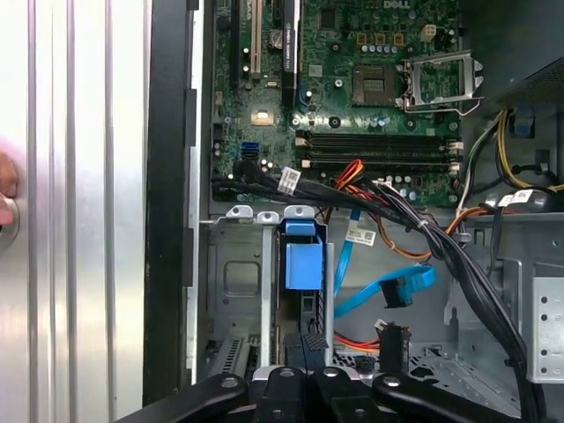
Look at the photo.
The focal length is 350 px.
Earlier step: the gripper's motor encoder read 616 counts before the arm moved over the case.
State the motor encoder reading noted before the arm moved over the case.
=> 616 counts
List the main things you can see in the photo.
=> I can see an open computer case with a green circuit board, bundled black cables, blue cables, a blue plastic part, a ridged metal surface, and a black gripper.
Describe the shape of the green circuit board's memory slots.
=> They are long, narrow, straight bars lying parallel to each other.
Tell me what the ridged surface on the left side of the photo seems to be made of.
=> It seems to be made of bare, silvery metal, probably aluminium.
Out of pixel 486,391 and pixel 326,293, which one is the farther away?
=> Pixel 486,391.
How much more remote from the camera is the point seen at 233,282 than pixel 404,382 (metres)?
=> 0.24 m.
